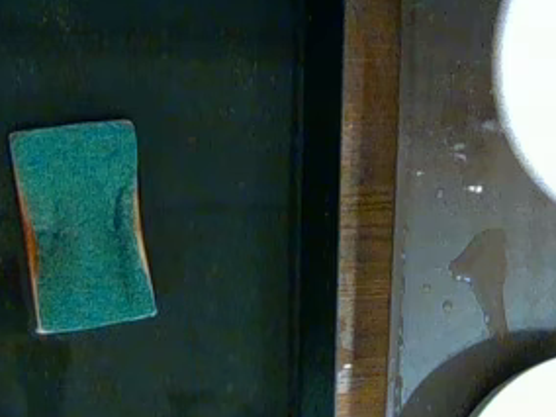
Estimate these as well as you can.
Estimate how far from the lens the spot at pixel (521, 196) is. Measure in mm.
Depth: 384 mm.
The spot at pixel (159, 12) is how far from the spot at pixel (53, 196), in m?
approx 0.107 m
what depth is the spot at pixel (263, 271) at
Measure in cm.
About 33.2 cm.
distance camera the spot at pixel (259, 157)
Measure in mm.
332 mm or so.
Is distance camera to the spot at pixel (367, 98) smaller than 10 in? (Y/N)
N
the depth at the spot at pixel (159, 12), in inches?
About 12.5 in from the camera.
